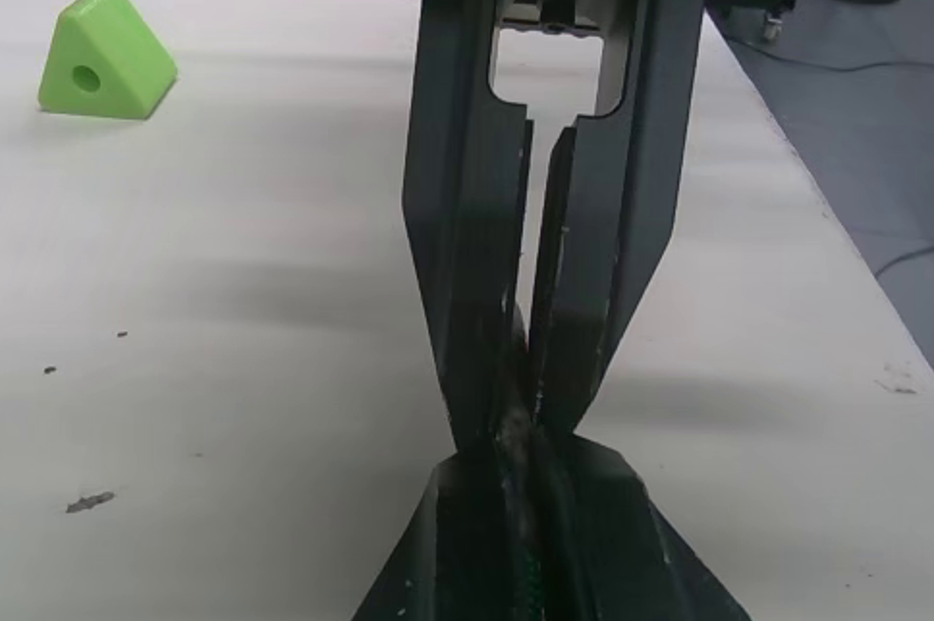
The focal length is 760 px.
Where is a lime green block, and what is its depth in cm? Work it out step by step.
Position in the image: (110, 68)
Endpoints: (52, 39), (175, 70)
Size in pixels = sqrt((175 - 52)**2 + (70 - 39)**2) = 127 px
True size ~ 3.6 cm
Depth = focal length * true size / size in pixels = 760 * 3.6 / 127 = 21.5 cm
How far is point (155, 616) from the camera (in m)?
0.11
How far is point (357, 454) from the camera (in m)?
0.14
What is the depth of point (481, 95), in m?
0.09
